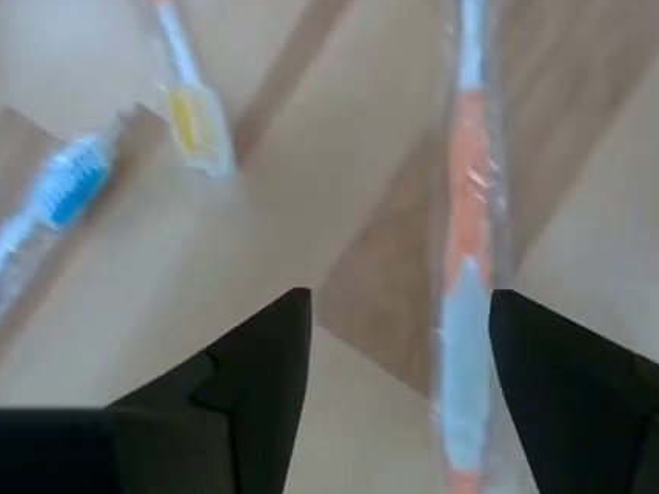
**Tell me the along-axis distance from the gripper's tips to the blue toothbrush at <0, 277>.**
5.3 centimeters

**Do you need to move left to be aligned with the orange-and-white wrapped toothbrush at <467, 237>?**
no

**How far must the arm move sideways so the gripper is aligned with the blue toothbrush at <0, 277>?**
left 12.9 centimeters

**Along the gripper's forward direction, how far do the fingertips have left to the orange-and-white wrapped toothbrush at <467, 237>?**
4.4 centimeters

